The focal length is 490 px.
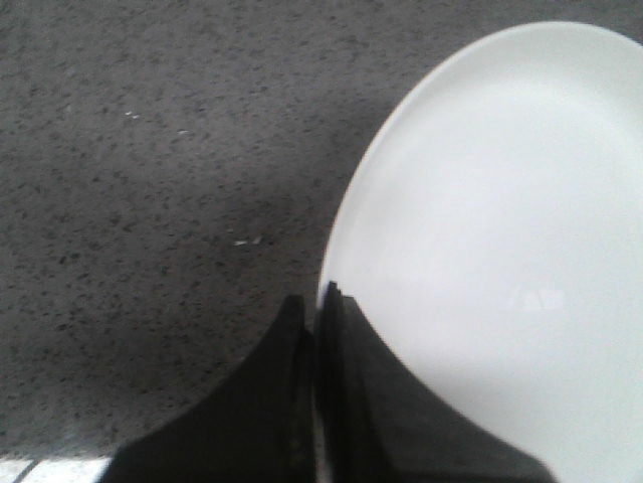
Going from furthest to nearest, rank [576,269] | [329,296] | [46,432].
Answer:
[46,432] → [576,269] → [329,296]

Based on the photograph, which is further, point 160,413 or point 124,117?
point 124,117

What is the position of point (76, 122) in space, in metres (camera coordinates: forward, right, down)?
(0.234, -0.115, -0.046)

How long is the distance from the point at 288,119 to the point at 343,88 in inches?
1.54

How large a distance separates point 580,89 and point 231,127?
159mm

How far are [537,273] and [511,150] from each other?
0.139ft

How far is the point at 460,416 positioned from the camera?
0.071 meters

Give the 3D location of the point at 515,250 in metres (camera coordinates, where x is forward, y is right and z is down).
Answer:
(0.166, 0.065, 0.010)

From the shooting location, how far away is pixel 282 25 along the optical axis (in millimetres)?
279

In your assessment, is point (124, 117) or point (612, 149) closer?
point (612, 149)

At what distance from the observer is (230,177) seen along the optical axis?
0.808ft

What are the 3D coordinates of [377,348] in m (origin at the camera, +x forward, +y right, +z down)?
(0.092, 0.010, 0.024)

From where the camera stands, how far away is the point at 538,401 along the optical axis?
0.167 meters

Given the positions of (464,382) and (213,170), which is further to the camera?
(213,170)

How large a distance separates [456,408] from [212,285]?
4.80 inches

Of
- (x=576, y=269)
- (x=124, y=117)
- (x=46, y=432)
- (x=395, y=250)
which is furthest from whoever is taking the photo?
(x=124, y=117)

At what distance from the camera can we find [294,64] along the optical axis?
274 mm

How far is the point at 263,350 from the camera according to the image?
0.094 meters

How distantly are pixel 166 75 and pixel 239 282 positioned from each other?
111mm

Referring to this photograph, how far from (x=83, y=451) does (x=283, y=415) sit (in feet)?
0.568

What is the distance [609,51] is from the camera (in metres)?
0.160

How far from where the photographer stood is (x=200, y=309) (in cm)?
22.6

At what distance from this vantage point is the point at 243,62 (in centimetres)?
26.6
